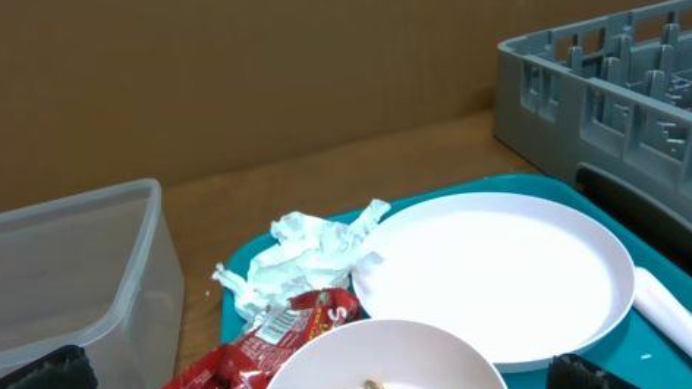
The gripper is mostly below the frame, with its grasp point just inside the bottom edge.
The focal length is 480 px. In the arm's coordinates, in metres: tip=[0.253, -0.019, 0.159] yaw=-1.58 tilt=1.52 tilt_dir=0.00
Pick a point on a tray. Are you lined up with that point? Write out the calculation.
Tray: at (637, 354)
Where the gripper would land if lowered straight down: below the picture
Offset right in the picture ≈ 0.154 m
Offset up in the picture ≈ 0.126 m
Picture right, in the arm's axes = (cos(yaw), sin(yaw)) = (cos(-1.58), sin(-1.58)) = (-0.009, -1.000)
Picture up, in the arm's axes = (-sin(yaw), cos(yaw)) = (1.000, -0.009)
Move = offset right * picture right + offset up * picture up = 0.154 * (-0.009, -1.000) + 0.126 * (1.000, -0.009) = (0.125, -0.155) m
Goal = tip + move = (0.253, -0.019) + (0.125, -0.155) = (0.378, -0.174) m
Distance to move = sqrt(0.125^2 + (-0.155)^2) = 0.199 m
Lined up (within 0.02 m)? 0.199 >= 0.02, so no
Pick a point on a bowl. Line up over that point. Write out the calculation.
Bowl: at (442, 379)
Where the gripper would land if lowered straight down: below the picture
Offset right in the picture ≈ 0.040 m
Offset up in the picture ≈ 0.110 m
Picture right, in the arm's axes = (cos(yaw), sin(yaw)) = (cos(-1.58), sin(-1.58)) = (-0.009, -1.000)
Picture up, in the arm's axes = (-sin(yaw), cos(yaw)) = (1.000, -0.009)
Move = offset right * picture right + offset up * picture up = 0.040 * (-0.009, -1.000) + 0.110 * (1.000, -0.009) = (0.110, -0.041) m
Goal = tip + move = (0.253, -0.019) + (0.110, -0.041) = (0.363, -0.060) m
Distance to move = sqrt(0.110^2 + (-0.041)^2) = 0.117 m
Already lined up (within 0.02 m)? 0.117 >= 0.02, so no
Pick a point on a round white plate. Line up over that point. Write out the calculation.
Round white plate: at (503, 269)
Where the gripper would land if lowered straight down: below the picture
Offset right in the picture ≈ 0.106 m
Offset up in the picture ≈ 0.215 m
Picture right, in the arm's axes = (cos(yaw), sin(yaw)) = (cos(-1.58), sin(-1.58)) = (-0.009, -1.000)
Picture up, in the arm's axes = (-sin(yaw), cos(yaw)) = (1.000, -0.009)
Move = offset right * picture right + offset up * picture up = 0.106 * (-0.009, -1.000) + 0.215 * (1.000, -0.009) = (0.214, -0.108) m
Goal = tip + move = (0.253, -0.019) + (0.214, -0.108) = (0.467, -0.127) m
Distance to move = sqrt(0.214^2 + (-0.108)^2) = 0.240 m
Already lined up (within 0.02 m)? 0.240 >= 0.02, so no
